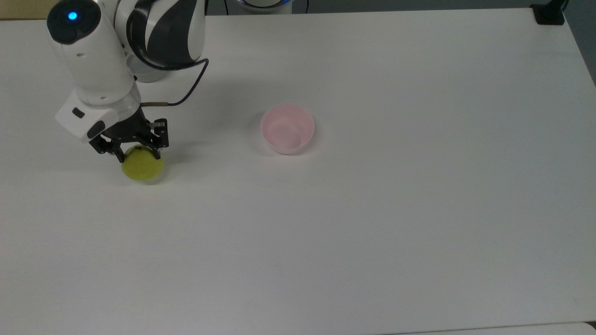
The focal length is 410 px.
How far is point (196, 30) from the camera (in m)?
0.604
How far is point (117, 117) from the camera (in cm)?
64.8
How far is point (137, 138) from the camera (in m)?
0.751
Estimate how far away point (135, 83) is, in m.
0.649
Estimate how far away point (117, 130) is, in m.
0.691
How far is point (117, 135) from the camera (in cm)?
70.3
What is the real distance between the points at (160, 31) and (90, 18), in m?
0.092
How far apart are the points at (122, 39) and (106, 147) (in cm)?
25.3
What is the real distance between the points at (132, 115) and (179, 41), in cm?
16.9
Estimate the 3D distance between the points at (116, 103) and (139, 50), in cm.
8.6
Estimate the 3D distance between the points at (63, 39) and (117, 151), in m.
0.309
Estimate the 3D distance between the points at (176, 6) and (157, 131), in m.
0.253
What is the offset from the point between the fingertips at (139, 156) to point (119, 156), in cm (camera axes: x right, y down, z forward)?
-2.7, 0.1, -3.1
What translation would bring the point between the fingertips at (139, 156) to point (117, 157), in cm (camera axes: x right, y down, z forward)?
-3.1, 0.3, -3.2
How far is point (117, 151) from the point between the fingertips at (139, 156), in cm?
4.9
